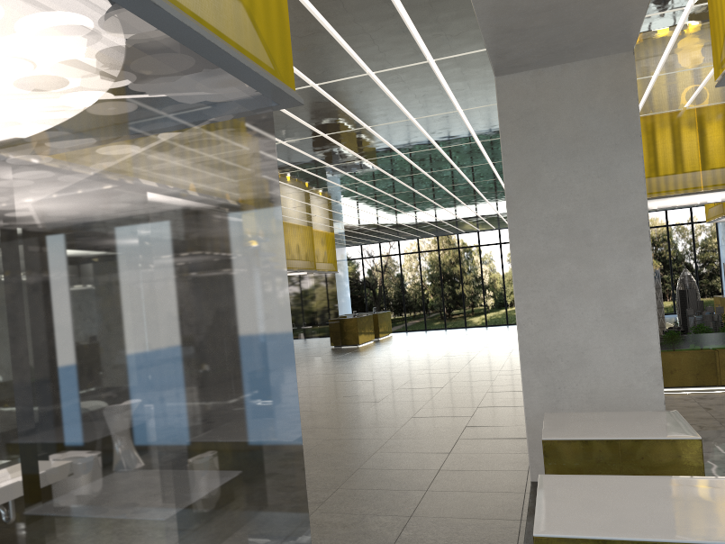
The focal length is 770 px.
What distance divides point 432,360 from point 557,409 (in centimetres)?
1872

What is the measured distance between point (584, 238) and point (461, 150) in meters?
9.33

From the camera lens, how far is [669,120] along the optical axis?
58.8 ft

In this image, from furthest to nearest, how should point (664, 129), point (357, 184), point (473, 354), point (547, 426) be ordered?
point (473, 354) → point (357, 184) → point (664, 129) → point (547, 426)

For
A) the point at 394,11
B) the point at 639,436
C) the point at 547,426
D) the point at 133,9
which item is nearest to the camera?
the point at 133,9

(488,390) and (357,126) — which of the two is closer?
(357,126)

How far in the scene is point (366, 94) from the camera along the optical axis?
13.0 m

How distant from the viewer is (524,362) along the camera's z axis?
35.3ft

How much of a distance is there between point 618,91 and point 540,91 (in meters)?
0.89

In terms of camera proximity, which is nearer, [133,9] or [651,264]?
[133,9]

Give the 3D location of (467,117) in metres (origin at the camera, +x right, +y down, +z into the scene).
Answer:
(1.96, -2.98, 15.84)

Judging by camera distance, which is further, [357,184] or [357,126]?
[357,184]

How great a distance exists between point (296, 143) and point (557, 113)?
6.72 m

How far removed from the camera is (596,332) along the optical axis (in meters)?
10.6

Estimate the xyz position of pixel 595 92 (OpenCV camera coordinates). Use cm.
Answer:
(284, -224, 1062)

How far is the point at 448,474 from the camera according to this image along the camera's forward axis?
11.3m

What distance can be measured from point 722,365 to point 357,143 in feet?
29.3

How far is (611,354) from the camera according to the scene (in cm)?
1054

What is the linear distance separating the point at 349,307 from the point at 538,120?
1606 inches

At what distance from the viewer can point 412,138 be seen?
17236 mm

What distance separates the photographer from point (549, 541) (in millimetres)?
4774

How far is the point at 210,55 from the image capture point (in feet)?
12.0

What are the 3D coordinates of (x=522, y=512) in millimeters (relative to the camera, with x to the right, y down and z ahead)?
(1783, 2772, 9259)
